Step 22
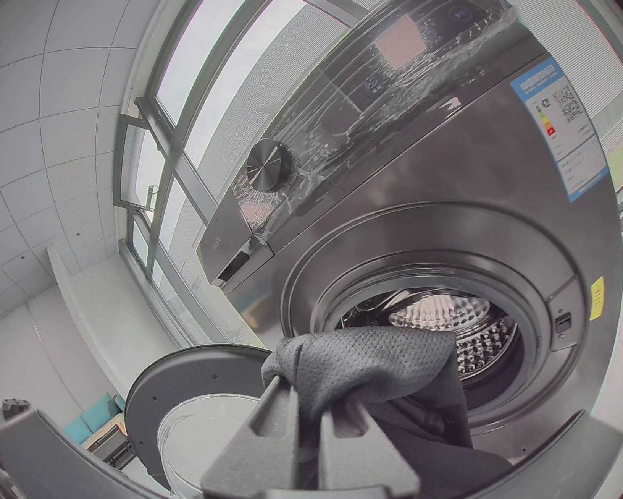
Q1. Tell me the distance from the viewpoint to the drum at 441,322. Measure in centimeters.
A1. The drum at 441,322 sits about 48 cm away.

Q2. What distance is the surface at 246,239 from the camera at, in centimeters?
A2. I'd estimate 27 cm.

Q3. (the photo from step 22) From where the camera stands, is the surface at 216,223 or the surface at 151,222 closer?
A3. The nearer one is the surface at 216,223.

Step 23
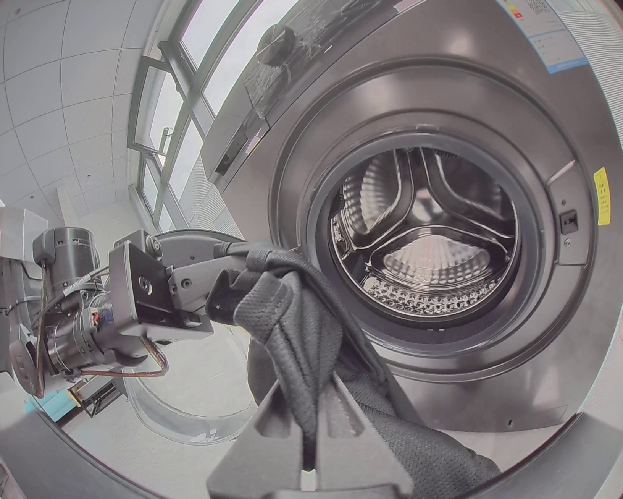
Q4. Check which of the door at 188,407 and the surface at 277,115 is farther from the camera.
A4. Farther: the door at 188,407

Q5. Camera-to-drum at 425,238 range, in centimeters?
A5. 48 cm.

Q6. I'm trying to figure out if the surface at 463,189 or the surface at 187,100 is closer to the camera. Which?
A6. Closer: the surface at 463,189

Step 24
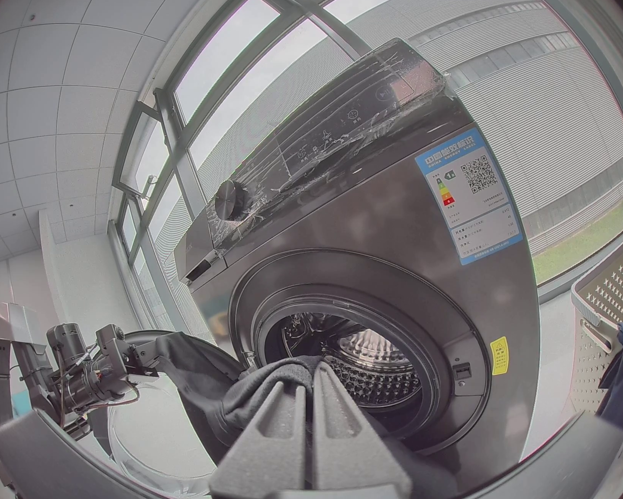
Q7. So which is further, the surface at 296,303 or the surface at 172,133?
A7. It's the surface at 172,133.

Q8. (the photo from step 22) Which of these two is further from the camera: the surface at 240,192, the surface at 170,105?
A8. The surface at 170,105, it's more distant.

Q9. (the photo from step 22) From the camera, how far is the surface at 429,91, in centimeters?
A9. It's 12 cm away.

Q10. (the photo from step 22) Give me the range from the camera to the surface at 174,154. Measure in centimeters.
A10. Somewhere near 139 cm.

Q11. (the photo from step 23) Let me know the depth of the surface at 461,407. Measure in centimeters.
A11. The depth is 26 cm.

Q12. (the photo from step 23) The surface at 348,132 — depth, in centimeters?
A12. 21 cm.

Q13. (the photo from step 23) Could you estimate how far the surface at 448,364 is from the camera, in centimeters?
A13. 25 cm, roughly.

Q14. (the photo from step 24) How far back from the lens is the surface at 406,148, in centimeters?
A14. About 16 cm.

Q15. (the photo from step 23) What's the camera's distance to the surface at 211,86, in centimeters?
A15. It's about 123 cm away.

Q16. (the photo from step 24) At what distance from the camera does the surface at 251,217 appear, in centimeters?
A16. Its depth is about 26 cm.

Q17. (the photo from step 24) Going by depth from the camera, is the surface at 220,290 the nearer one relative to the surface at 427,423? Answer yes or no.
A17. No.

